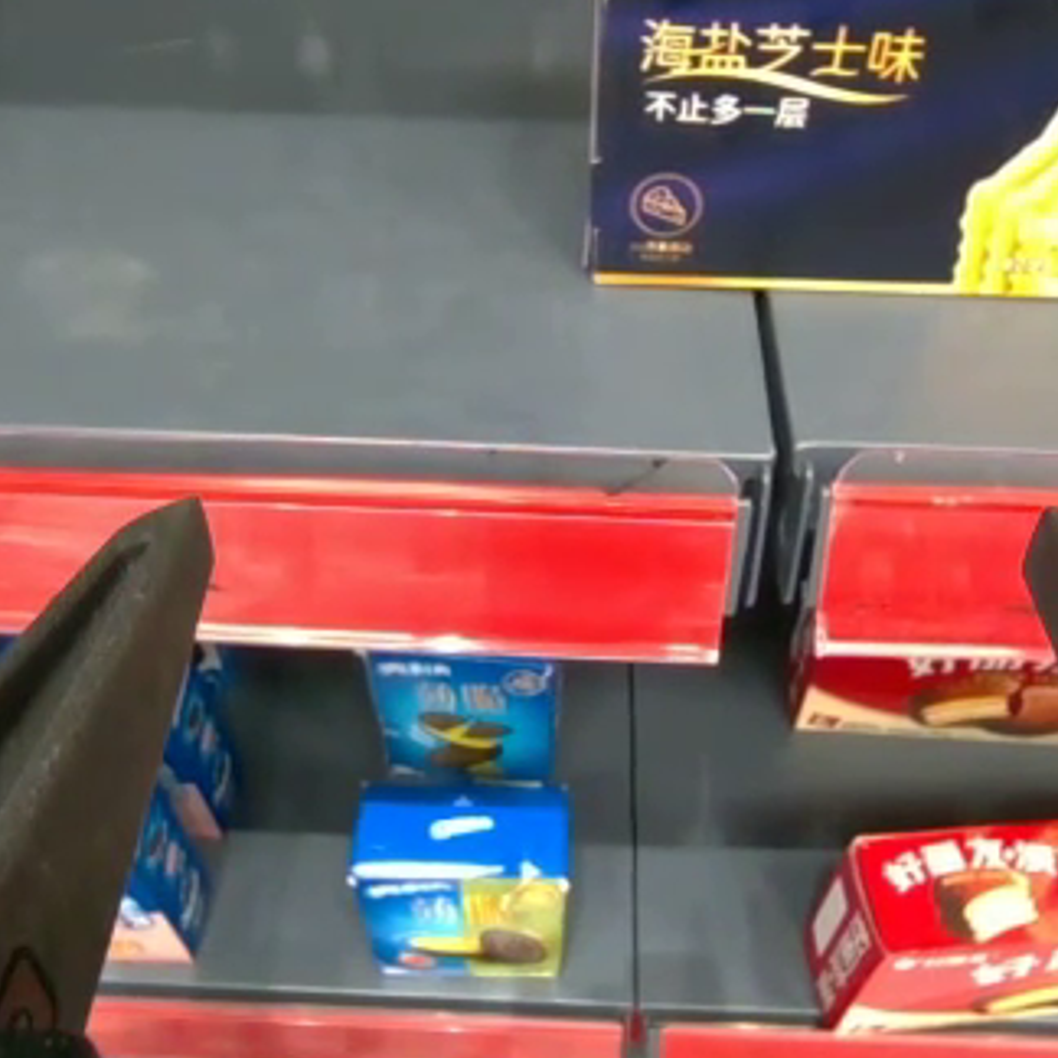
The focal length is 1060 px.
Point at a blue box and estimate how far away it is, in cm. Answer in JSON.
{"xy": [458, 847], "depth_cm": 47.1}
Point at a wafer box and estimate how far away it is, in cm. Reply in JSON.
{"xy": [1023, 142], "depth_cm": 23.6}
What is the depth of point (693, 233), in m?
0.260
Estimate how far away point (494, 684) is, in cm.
53.8
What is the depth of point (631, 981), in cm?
55.7
